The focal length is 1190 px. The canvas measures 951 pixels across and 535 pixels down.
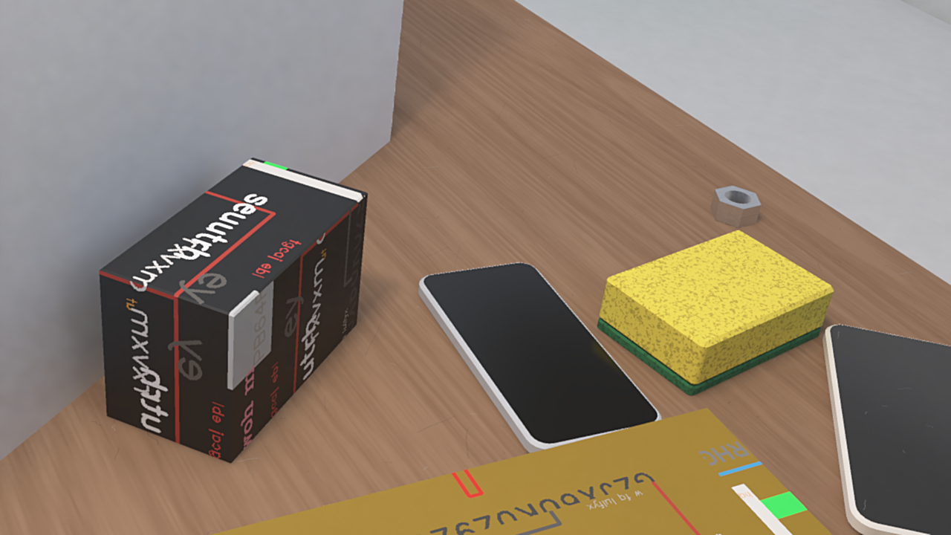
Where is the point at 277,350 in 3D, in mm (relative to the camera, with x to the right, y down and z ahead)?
(-83, 35, 501)

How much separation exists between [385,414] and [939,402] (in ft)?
0.88

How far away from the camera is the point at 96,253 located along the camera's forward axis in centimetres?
49.5

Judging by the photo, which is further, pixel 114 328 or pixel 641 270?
pixel 641 270

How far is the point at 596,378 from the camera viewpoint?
55.9 cm

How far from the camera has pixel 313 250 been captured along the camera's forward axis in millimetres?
505

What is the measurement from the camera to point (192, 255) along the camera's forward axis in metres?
0.48

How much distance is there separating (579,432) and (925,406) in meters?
0.18

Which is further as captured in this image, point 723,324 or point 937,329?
point 937,329

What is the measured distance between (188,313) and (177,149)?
0.10 metres

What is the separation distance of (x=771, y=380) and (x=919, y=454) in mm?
79

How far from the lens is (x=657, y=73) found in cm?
275.5

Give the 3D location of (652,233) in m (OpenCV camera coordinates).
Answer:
(0.104, -0.020, 0.701)

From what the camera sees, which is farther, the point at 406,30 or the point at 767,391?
the point at 406,30

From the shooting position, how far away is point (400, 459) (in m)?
0.51

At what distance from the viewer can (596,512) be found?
1.313 feet

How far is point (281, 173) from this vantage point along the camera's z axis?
55.0 cm

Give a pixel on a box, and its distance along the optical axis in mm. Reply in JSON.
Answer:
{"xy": [231, 306], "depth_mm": 456}

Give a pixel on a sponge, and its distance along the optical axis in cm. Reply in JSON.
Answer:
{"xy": [713, 310], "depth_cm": 57.9}
